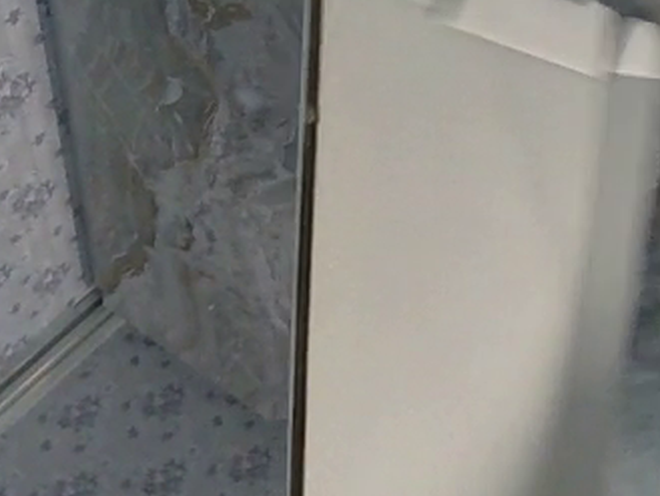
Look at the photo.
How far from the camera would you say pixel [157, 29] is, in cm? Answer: 50.8
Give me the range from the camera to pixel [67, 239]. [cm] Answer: 76.1
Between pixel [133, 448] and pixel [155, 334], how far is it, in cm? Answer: 11.8
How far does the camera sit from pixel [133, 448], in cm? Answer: 76.9
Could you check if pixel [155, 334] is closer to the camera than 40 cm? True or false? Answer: false
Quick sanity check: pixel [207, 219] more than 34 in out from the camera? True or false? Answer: false
